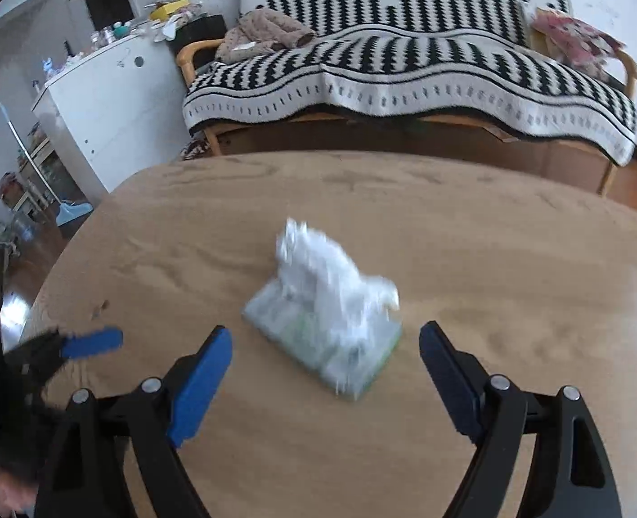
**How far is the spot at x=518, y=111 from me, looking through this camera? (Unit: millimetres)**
Approx. 510 mm

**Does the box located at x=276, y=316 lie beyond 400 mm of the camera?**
No

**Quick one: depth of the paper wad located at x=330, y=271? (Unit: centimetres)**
Approx. 17.2 cm

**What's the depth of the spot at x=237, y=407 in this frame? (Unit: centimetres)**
Approx. 16.5 cm

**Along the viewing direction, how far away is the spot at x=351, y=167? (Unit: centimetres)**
Approx. 29.9 cm

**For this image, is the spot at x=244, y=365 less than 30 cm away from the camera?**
Yes

